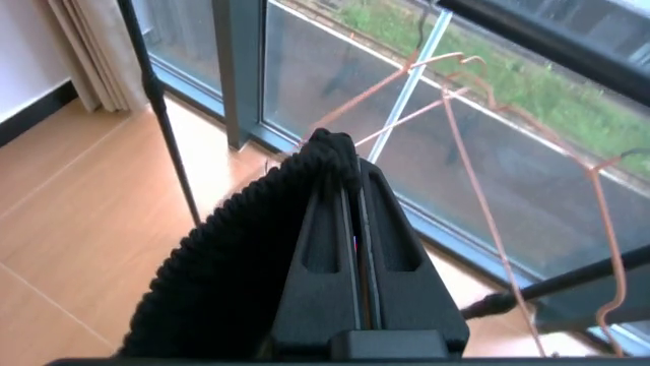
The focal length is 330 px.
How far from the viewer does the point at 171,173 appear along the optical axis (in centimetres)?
136.9

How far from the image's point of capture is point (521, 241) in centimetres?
116.9

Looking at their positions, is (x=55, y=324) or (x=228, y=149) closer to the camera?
(x=55, y=324)

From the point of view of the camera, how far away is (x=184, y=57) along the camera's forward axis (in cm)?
144.4

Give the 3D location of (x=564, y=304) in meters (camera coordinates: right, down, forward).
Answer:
(0.833, 0.423, 1.127)

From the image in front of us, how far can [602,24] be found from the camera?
0.620 meters

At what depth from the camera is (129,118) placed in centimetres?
147.5

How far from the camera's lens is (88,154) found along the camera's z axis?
1.361 metres

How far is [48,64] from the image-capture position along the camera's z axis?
133.3 centimetres

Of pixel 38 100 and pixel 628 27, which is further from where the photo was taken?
pixel 38 100

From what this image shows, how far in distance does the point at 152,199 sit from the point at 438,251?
3.773 ft

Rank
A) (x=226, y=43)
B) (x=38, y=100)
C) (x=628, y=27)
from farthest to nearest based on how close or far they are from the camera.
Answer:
1. (x=38, y=100)
2. (x=226, y=43)
3. (x=628, y=27)

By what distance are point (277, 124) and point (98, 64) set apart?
0.701 m

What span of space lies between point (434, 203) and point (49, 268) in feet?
4.546

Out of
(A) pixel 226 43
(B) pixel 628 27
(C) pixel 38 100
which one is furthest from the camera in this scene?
(C) pixel 38 100

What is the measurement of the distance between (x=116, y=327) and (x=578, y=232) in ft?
4.904

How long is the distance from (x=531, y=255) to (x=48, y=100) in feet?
6.697

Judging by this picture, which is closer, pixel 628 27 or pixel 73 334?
pixel 628 27

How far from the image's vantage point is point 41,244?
114.9cm

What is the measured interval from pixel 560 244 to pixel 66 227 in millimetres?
1732

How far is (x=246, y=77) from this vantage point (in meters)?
1.162

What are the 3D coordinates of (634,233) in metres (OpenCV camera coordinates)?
(0.874, 0.144, 0.916)

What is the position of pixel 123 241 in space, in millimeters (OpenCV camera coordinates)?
(-737, 218, 1207)
